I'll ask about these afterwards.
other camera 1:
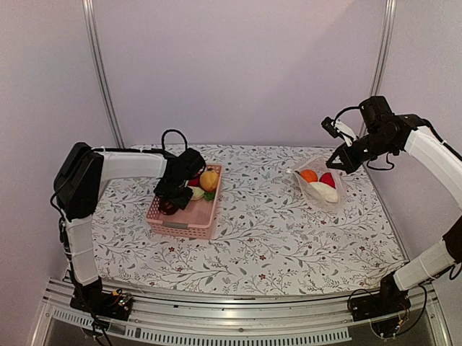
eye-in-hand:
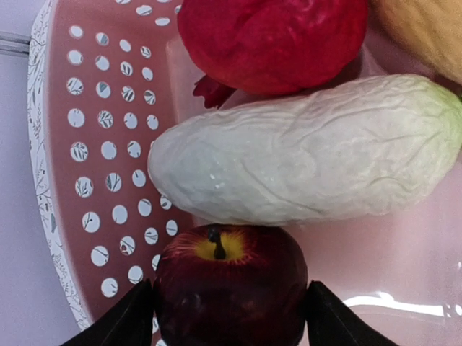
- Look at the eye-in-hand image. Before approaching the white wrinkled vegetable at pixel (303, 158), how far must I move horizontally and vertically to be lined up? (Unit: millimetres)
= right 21; up 61
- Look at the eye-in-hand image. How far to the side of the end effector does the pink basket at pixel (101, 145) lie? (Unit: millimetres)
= left 56
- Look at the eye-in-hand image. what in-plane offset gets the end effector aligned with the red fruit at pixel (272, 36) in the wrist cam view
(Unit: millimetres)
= right 12; up 94
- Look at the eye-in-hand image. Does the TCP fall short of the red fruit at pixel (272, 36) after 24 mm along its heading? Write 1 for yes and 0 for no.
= 0
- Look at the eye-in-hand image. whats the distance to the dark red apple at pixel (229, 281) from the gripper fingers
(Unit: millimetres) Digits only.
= 27
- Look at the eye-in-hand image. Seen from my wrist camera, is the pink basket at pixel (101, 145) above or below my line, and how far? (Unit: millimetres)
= up 55
